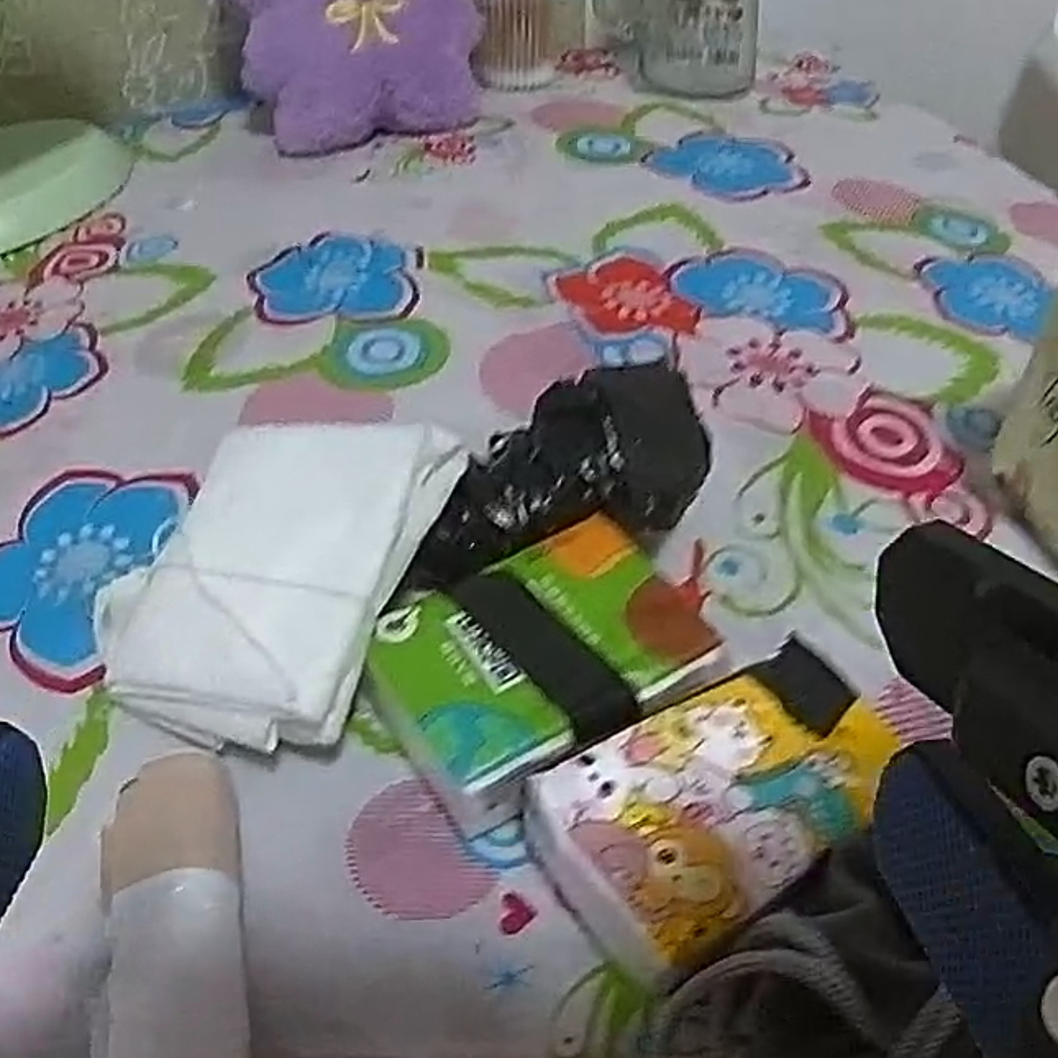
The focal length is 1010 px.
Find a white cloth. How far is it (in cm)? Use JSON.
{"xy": [237, 640], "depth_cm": 22.0}
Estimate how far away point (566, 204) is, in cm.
46.7
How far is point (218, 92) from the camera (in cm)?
64.4
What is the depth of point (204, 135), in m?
0.586
